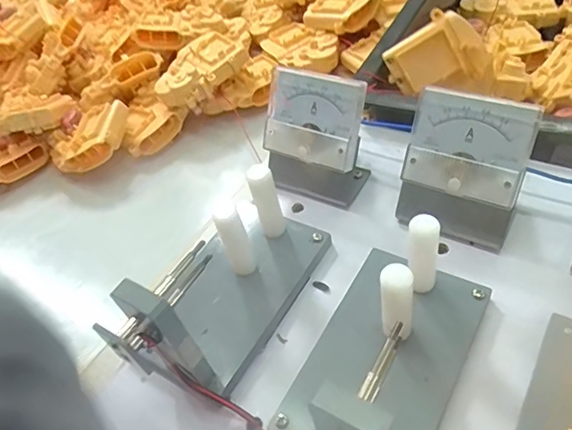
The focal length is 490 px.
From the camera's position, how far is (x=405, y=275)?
8.70 inches

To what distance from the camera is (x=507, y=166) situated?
0.263m

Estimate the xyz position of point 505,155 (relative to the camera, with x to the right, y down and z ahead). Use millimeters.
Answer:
(119, -32, 265)

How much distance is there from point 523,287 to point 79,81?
1.675 ft

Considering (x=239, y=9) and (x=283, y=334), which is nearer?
(x=283, y=334)

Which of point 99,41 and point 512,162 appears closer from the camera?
point 512,162

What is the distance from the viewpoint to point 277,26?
1.934ft

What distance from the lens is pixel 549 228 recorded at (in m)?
0.291

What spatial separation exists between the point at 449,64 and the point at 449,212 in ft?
0.459

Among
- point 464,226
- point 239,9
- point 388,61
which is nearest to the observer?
point 464,226

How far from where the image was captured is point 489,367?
0.800 feet

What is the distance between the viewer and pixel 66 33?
537 millimetres

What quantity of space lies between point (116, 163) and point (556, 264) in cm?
40.0

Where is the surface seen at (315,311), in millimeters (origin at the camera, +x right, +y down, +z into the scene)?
(17, 56, 282)

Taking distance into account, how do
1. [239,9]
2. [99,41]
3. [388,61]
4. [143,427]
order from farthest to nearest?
[239,9], [99,41], [388,61], [143,427]

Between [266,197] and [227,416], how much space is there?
0.121 meters

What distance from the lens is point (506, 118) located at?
0.259 meters

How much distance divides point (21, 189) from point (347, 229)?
377mm

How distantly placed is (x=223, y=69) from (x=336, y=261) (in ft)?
0.907

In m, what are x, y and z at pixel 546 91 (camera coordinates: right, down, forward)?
(0.224, -0.106, 0.419)

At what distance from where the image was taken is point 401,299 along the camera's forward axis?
0.224m

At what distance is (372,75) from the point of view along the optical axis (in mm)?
388

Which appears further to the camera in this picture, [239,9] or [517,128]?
[239,9]
